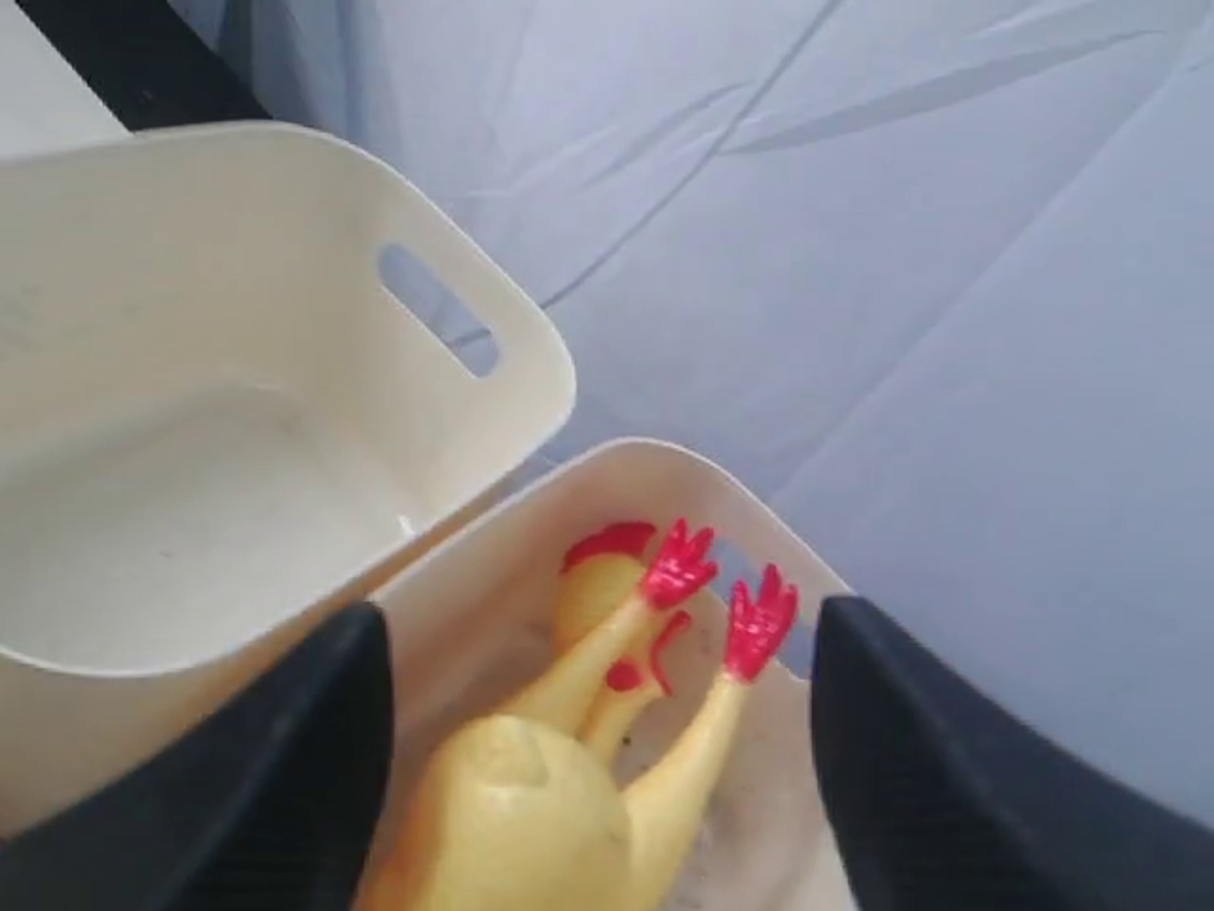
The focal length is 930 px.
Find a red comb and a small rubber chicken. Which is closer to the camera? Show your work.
Red comb: at (626, 539), depth ~ 41.7 cm
Small rubber chicken: at (520, 824), depth ~ 28.5 cm
Compare the depths: 28.5 < 41.7
Closer to the camera: small rubber chicken
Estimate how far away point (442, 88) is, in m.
0.634
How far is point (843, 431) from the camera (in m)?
0.517
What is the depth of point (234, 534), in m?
0.426
